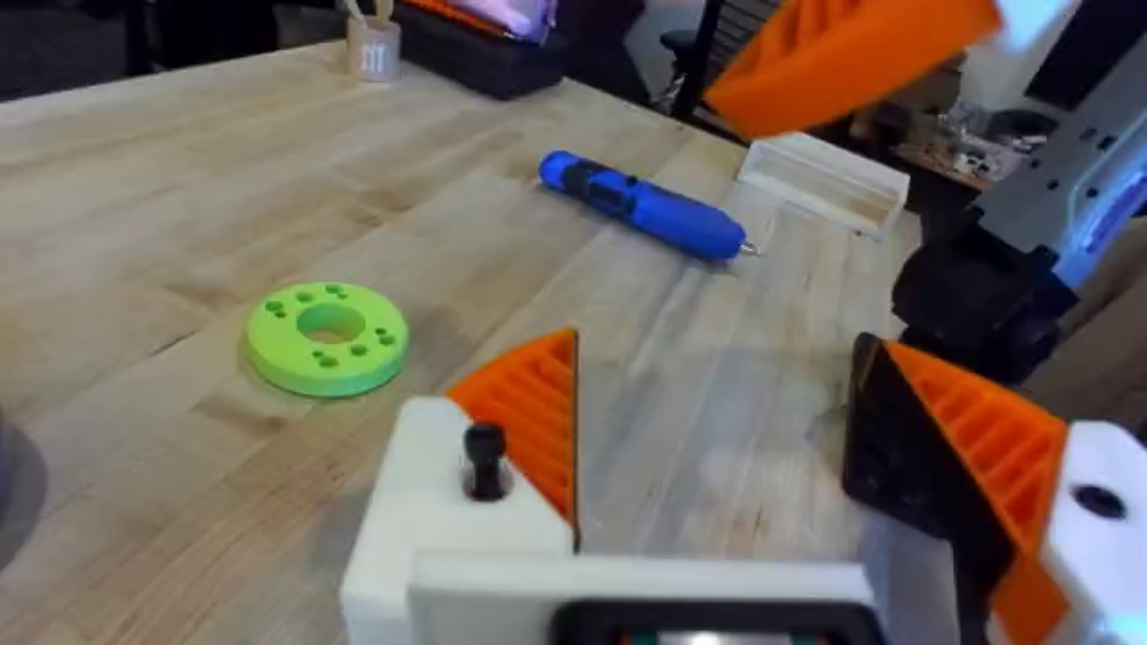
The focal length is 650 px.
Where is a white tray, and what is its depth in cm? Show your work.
Position in the image: (825, 180)
Edge pixels: (749, 150), (899, 210)
Size in pixels = √((899 − 749)² + (210 − 150)²) = 162 px
Physical size ≈ 18.6 cm
Depth = focal length × physical size / size in pixels = 650 × 18.6 / 162 = 74.6 cm
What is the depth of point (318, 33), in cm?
206.0
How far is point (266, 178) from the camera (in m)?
0.536
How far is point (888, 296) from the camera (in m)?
0.643
